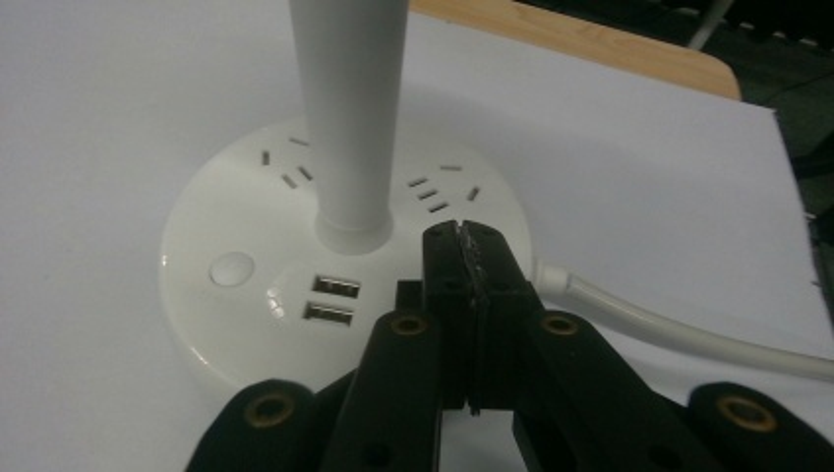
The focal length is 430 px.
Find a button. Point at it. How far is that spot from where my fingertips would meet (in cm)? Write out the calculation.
Where the fingertips would meet: at (450, 260), depth ≈ 11.2 cm
Button: at (233, 268), depth ≈ 12.4 cm
Forward = object depth - fingertip depth = 12.4 - 11.2 = 1.2 cm
Right of the fingertips ≈ -6.2 cm
Down from the fingertips ≈ 0.3 cm
Total distance = sqrt(forward^2 + right^2 + down^2) = sqrt(1.2^2 + (-6.2)^2 + 0.3^2) = 6.3 cm
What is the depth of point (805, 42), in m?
1.523
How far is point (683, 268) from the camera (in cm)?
17.9
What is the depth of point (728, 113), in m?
0.251
